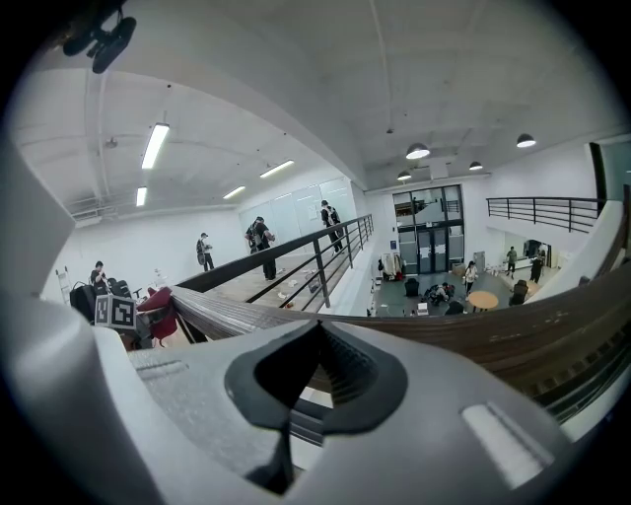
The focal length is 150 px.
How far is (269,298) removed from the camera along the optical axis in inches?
96.54

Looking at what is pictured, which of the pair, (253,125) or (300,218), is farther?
(300,218)

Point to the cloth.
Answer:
[159,301]

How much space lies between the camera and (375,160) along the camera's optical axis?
539.0 centimetres

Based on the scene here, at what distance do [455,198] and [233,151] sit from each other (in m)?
9.188

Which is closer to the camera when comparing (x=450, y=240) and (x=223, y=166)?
(x=223, y=166)

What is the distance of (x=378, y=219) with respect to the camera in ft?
22.901

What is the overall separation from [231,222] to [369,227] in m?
6.135

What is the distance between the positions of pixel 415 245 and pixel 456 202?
9.914 ft

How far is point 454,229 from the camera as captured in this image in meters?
5.907

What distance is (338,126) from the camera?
8.661ft

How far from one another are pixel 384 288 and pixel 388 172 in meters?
5.460

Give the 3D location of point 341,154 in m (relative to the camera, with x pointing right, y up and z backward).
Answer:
(0.388, 1.794, -2.564)

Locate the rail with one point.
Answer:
(444,330)

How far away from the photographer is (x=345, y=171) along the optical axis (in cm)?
318.4

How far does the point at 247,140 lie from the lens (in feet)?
10.424

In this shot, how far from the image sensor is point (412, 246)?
270.91 inches

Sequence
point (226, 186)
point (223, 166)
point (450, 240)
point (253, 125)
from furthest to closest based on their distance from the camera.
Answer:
point (450, 240), point (226, 186), point (223, 166), point (253, 125)

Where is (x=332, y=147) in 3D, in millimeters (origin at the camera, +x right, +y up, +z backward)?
(182, 1609, -2113)
